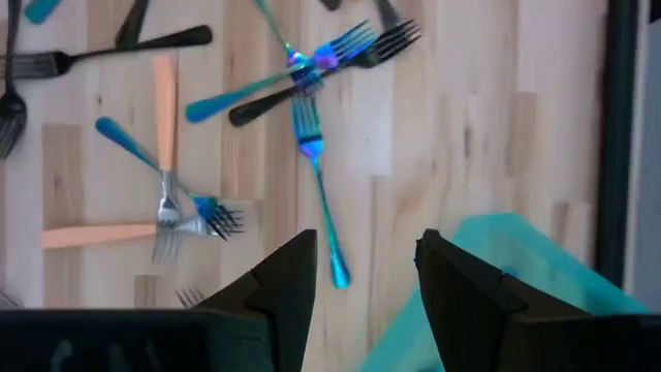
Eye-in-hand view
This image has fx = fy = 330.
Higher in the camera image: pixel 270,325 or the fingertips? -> the fingertips
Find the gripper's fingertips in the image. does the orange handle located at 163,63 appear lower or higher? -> higher
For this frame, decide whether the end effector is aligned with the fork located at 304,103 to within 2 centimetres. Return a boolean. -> false
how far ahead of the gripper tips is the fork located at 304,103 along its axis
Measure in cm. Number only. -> 25.5
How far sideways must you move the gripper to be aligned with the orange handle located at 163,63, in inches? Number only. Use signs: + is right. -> -7.1
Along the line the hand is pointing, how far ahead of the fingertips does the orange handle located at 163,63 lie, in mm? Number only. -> 261
